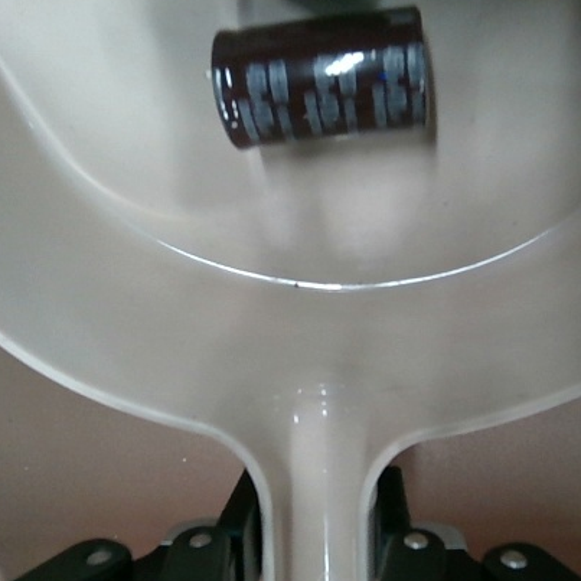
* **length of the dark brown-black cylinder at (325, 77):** 5.4 centimetres
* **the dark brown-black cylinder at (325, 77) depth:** 13.8 centimetres
